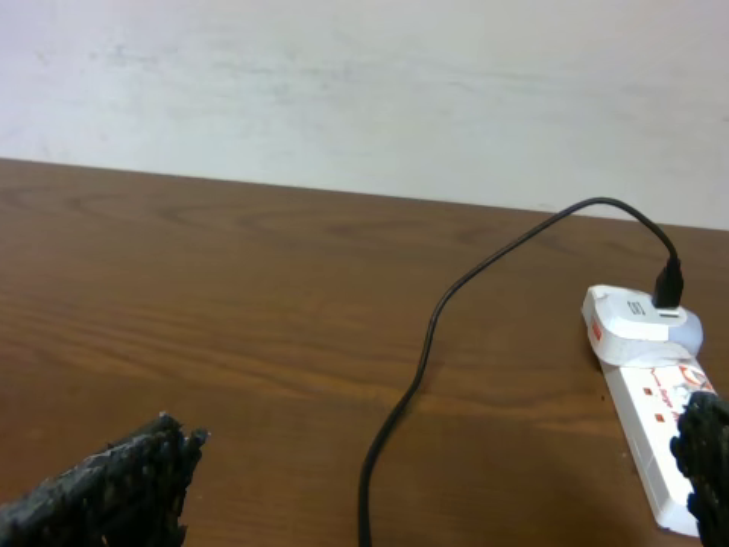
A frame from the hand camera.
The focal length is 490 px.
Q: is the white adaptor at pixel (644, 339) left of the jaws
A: no
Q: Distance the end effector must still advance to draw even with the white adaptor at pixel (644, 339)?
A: 20.3 centimetres
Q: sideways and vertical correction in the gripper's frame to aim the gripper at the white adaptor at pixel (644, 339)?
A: right 14.8 centimetres and down 10.3 centimetres
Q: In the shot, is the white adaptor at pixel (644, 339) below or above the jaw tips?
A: above
